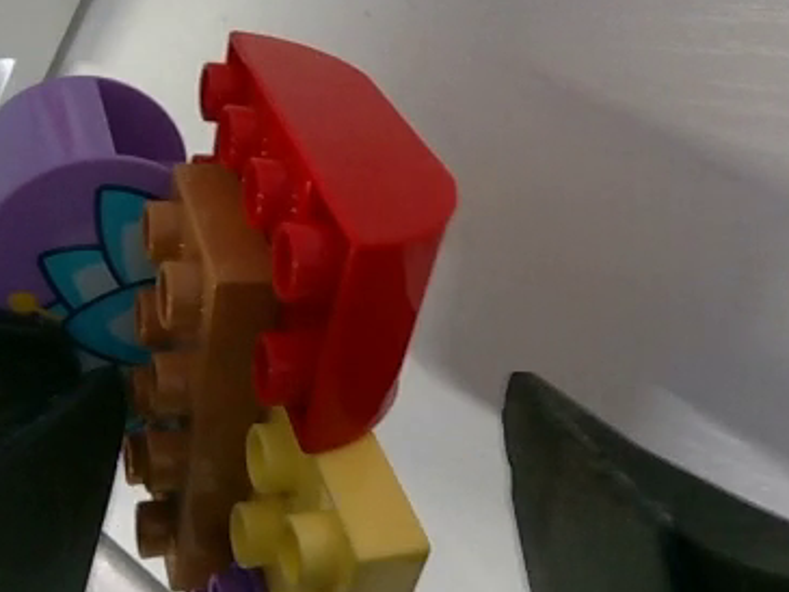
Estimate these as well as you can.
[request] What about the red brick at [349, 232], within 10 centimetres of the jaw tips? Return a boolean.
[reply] true
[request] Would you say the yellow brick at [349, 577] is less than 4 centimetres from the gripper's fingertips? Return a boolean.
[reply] false
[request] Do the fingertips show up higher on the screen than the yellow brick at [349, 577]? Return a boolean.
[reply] true
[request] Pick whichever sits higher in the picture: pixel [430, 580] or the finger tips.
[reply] the finger tips
